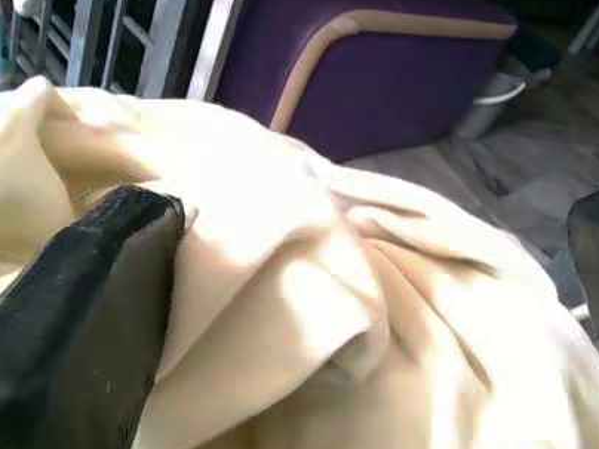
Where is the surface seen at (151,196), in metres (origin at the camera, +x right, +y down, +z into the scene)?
(-0.021, -0.004, 0.087)

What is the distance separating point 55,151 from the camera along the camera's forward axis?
0.114 meters

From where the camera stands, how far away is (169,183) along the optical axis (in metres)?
0.112

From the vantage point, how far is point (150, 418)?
94 millimetres

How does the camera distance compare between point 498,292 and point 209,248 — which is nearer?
point 209,248

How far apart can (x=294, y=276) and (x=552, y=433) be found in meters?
0.052

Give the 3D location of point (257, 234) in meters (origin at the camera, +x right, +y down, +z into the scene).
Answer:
(-0.007, 0.001, 0.097)

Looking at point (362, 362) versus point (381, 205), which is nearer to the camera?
point (362, 362)

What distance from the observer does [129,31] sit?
1050 millimetres

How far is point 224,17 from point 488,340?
100.2cm

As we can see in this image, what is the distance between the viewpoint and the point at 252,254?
0.094 meters

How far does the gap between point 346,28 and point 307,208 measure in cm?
121.1

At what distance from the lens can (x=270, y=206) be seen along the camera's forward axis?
4.18 inches

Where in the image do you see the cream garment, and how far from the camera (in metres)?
(300, 270), 0.099 metres

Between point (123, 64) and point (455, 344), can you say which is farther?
point (123, 64)

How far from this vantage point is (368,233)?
0.448 ft

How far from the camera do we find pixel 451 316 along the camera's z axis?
5.01 inches

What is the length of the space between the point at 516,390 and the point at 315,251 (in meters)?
0.046
